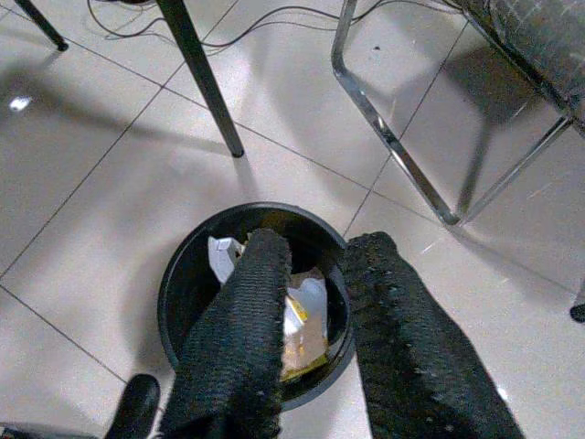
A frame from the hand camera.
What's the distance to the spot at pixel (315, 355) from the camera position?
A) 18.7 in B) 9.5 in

A) 18.7 in

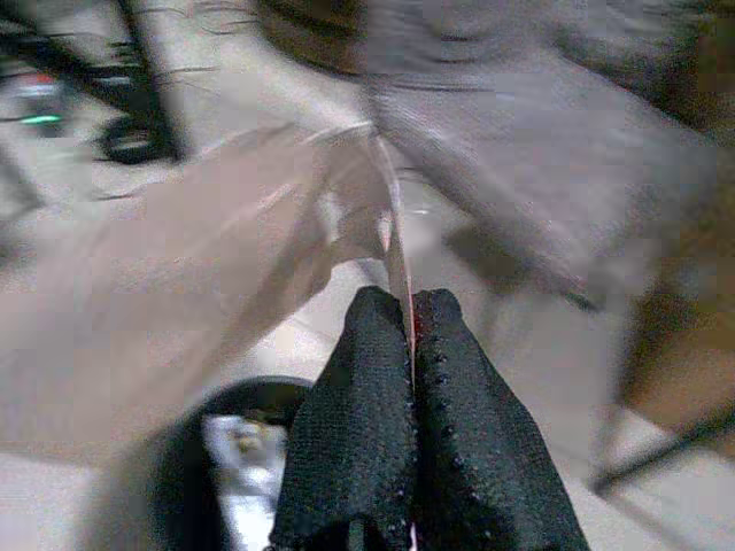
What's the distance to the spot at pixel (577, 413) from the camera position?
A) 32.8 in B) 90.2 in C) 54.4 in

A) 32.8 in

